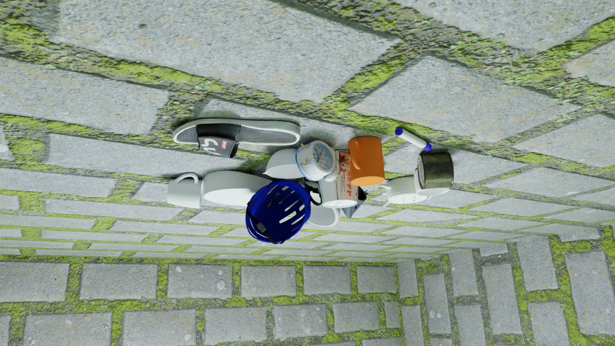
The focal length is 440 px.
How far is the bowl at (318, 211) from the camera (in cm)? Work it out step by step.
Edge pixels: (299, 179), (335, 224)
Physical span across the line of sight ≈ 17.6 cm
Span in the image = √((335 - 299)² + (224 - 179)²) = 58 px
Distance from the camera = focal length · physical span / span in the image = 440 · 17.6 / 58 = 133.5 cm
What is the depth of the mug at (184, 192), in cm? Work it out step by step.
Edge pixels: (186, 172), (186, 207)
Physical span across the line of sight ≈ 9.7 cm
Span in the image = 207 - 172 = 35 px
Distance from the camera = focal length · physical span / span in the image = 440 · 9.7 / 35 = 121.9 cm
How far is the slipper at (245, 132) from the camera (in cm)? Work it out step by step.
Edge pixels: (172, 135), (299, 140)
Physical span across the line of sight ≈ 26.2 cm
Span in the image = √((299 - 172)² + (140 - 135)²) = 127 px
Distance from the camera = focal length · physical span / span in the image = 440 · 26.2 / 127 = 90.8 cm
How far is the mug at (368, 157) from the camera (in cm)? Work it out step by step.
Edge pixels: (366, 135), (366, 185)
Physical span across the line of sight ≈ 11.3 cm
Span in the image = 185 - 135 = 50 px
Distance from the camera = focal length · physical span / span in the image = 440 · 11.3 / 50 = 99.4 cm
